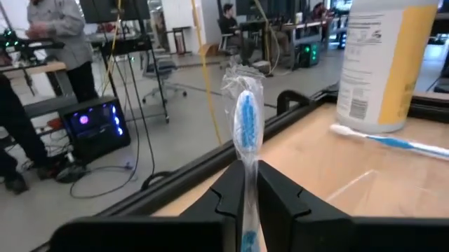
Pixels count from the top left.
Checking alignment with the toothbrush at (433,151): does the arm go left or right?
Right.
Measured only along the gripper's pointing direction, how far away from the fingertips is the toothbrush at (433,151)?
About 17.4 centimeters.
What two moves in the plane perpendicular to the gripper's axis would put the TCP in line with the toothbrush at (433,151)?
Right: 26.4 centimeters, down: 7.5 centimeters.
